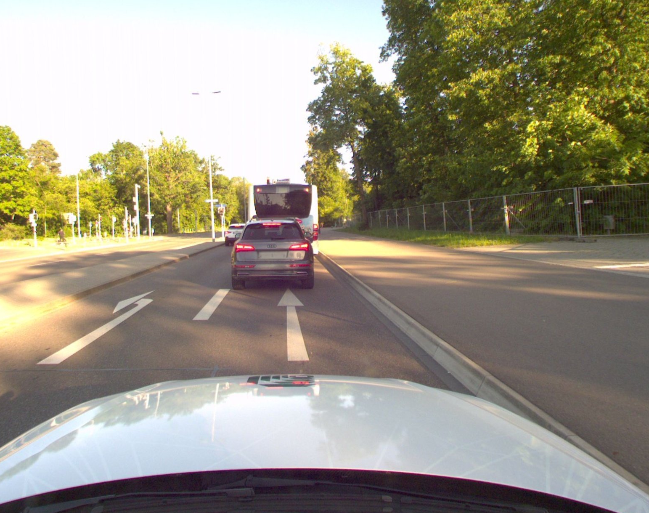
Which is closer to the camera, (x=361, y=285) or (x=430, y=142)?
(x=361, y=285)

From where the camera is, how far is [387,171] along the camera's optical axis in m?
41.1

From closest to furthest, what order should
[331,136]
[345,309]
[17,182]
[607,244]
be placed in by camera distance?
[345,309]
[607,244]
[331,136]
[17,182]

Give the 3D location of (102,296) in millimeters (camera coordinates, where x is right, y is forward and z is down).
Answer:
(-4765, 8335, 857)

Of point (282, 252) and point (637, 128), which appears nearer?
point (282, 252)

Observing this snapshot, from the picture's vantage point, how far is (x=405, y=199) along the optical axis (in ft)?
120

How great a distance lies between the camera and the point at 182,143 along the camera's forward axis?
6691 centimetres

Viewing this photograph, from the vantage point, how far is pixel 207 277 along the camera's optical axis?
11.2 m

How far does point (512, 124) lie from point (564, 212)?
18.3 ft

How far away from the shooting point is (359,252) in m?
17.0

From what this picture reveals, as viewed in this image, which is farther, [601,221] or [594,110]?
[594,110]

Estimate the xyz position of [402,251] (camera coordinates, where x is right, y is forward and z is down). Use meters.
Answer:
(2.97, 16.55, -0.26)

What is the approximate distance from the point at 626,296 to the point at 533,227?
14620 millimetres

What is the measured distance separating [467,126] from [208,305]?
71.8 ft

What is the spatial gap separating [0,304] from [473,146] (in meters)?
24.4

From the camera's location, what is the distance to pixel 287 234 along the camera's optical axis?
29.2 ft

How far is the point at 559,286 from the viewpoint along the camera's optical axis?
7670mm

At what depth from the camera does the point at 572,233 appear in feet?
60.9

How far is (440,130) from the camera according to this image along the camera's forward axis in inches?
1216

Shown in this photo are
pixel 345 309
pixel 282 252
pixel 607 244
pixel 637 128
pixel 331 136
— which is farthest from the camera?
pixel 331 136

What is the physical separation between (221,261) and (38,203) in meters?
74.5

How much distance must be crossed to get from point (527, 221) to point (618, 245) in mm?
5877

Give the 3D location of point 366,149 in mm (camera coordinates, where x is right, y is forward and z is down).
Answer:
(4063, 41610, -10779)
